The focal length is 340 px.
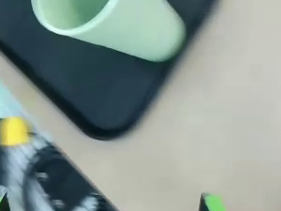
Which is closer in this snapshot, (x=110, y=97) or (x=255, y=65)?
(x=255, y=65)

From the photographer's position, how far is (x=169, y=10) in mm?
344

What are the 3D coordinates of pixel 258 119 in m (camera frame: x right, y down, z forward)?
(0.122, 0.015, 0.339)

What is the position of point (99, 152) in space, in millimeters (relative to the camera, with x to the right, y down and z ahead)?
(-50, 59, 417)

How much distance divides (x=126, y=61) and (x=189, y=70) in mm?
79

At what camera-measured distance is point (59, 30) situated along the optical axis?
0.252 m

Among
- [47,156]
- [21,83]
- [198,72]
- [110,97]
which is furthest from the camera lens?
[47,156]

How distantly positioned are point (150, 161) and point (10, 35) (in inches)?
11.72

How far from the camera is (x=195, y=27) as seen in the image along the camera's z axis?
14.55 inches

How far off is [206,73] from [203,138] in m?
0.070

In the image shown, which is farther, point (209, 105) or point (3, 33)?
point (3, 33)

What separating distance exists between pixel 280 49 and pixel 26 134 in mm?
507

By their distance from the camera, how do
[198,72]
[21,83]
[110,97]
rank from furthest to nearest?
[21,83] > [110,97] > [198,72]

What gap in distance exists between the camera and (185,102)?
37.5cm

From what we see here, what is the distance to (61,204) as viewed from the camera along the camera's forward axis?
602 mm

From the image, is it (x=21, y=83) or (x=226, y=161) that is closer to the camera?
(x=226, y=161)

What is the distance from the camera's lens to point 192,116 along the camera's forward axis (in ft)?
1.214

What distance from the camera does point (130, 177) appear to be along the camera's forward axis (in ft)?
1.298

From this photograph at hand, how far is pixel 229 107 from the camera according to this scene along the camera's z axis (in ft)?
1.159

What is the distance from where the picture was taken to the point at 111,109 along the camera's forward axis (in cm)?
41.1

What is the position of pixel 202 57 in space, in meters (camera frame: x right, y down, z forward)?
(0.068, -0.053, 0.370)

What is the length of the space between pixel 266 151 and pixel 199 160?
7.3cm

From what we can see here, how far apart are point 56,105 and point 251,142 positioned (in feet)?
0.808
